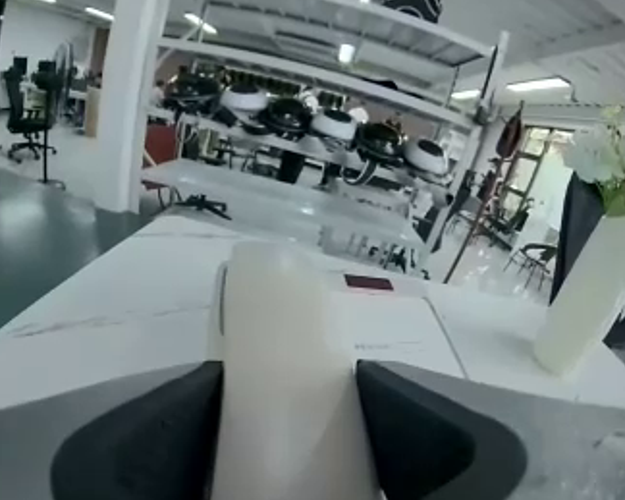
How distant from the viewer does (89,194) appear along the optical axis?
2.43 metres

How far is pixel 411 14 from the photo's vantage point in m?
1.26

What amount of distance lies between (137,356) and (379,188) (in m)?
2.41

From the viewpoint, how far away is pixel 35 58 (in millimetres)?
3661

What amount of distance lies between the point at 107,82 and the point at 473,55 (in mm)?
2180

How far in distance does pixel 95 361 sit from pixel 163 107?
1.78 metres

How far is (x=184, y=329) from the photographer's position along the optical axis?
8.68 inches

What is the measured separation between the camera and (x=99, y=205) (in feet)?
5.52

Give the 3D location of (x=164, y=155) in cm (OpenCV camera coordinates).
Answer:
(-117.2, -73.7, 205.6)

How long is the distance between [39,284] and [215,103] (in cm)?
134.5

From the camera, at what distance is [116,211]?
1702 mm

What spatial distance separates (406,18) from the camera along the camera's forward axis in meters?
1.19

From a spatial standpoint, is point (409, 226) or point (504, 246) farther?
point (504, 246)

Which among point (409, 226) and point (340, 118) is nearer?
point (340, 118)

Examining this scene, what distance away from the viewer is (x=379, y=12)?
1.19 metres

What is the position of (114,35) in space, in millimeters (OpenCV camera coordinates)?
(-1138, -1219, 1189)

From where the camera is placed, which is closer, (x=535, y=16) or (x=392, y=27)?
(x=392, y=27)

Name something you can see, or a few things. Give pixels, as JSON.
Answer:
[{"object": "cream handset", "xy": [282, 375]}]
